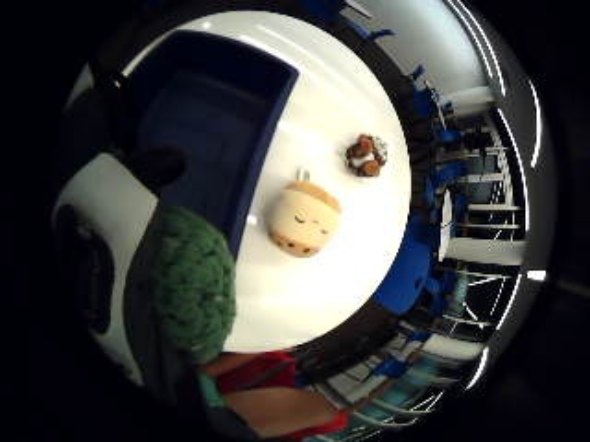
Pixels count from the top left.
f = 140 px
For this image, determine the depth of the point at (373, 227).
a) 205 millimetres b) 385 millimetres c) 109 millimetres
b)
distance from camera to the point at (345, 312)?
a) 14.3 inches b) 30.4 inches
a)
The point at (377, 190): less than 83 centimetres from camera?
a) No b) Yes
b)
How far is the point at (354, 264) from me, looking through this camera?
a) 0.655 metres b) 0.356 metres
b)
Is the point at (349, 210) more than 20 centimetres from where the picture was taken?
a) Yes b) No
a)
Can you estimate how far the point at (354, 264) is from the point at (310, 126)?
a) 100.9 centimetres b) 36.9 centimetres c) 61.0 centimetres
b)
